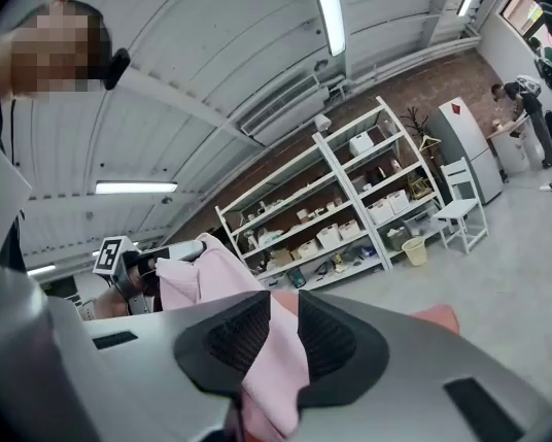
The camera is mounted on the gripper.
The distance between the camera and pixel (300,279) comes out to 2.48 m.
The image puts pixel (184,143) at a depth of 2.12 m.
Looking at pixel (363,155) and pixel (252,123), the one further back is pixel (252,123).
The distance between the camera and pixel (372,264) comes out to 1.88 m.
From the lens, pixel (286,204) is about 2.41 m away.
